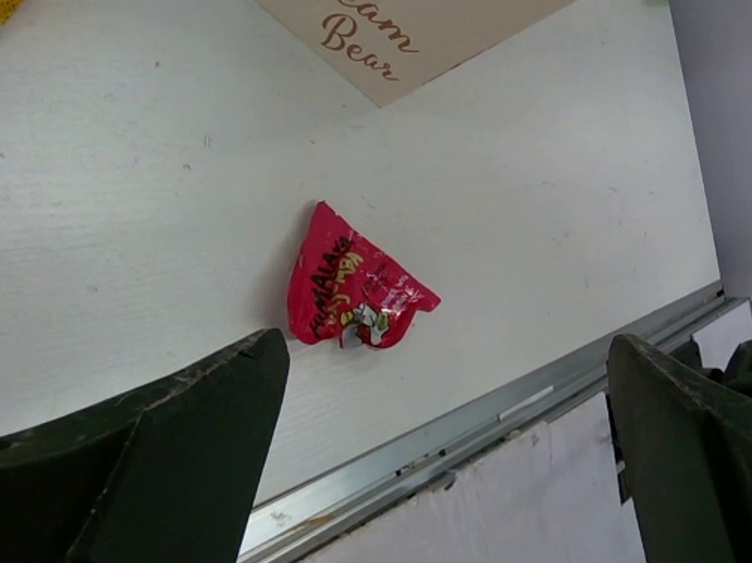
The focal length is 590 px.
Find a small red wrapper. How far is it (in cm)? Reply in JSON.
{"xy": [352, 294], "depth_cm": 35.1}
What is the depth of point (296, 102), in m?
0.363
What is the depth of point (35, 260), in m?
0.262
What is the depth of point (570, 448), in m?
0.516
